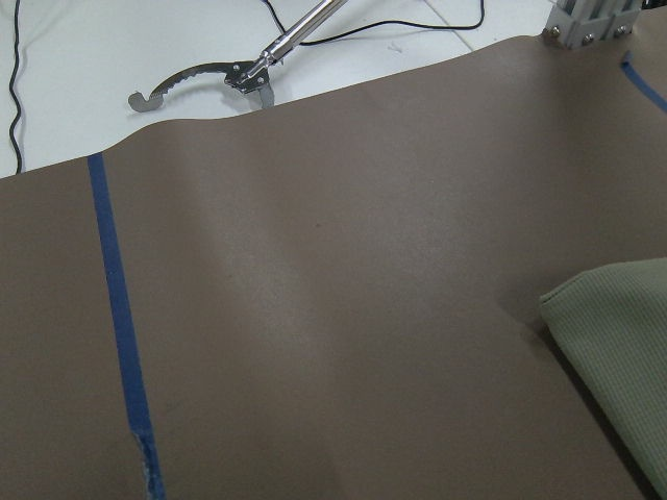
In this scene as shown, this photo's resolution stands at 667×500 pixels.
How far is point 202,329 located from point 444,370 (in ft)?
0.42

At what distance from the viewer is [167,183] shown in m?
0.32

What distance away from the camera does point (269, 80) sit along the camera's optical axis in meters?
0.54

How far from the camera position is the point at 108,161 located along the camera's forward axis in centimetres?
32.9

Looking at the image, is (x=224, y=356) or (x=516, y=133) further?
(x=516, y=133)

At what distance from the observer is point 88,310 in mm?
266

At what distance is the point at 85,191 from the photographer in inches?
12.38

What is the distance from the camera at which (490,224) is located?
29.6 cm

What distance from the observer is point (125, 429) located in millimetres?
231

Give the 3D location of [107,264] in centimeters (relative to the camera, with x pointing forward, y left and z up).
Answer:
(28.3, 13.2, -0.7)

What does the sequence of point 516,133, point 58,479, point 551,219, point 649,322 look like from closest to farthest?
point 58,479 < point 649,322 < point 551,219 < point 516,133

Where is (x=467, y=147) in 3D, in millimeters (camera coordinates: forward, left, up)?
(334, -92, 73)

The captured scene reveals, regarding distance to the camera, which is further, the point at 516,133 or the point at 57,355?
the point at 516,133

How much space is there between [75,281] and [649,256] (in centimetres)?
33.2

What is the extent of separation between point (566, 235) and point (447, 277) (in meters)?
0.08

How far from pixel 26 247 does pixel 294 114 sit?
0.20m

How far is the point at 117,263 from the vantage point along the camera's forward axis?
284mm

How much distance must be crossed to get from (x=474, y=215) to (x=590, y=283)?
7.7 cm

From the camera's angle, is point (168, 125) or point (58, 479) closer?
point (58, 479)

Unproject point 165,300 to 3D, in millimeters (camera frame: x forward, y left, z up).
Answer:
(269, 94, -27)

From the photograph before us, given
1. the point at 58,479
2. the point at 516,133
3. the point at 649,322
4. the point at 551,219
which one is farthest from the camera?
the point at 516,133

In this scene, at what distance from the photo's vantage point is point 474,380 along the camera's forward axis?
24.2 centimetres

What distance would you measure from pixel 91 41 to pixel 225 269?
0.47m
